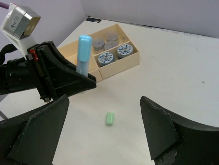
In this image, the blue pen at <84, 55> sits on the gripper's left.
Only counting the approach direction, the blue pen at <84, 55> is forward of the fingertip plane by 11.5 centimetres.
